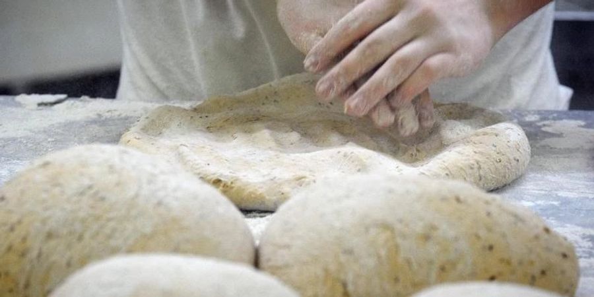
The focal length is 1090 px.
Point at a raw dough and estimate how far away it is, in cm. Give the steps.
Pixel: (321, 144)
Opposite edges: (123, 137), (529, 150)
Size in pixels = √((529 − 123)² + (150 − 137)²) = 406 px
Actual size ≈ 32.0 cm
Distance from the camera = focal length × actual size / size in pixels = 1090 × 32.0 / 406 = 85.9 cm
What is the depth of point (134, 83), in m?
1.17
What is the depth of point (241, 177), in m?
0.79
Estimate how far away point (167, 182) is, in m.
0.60
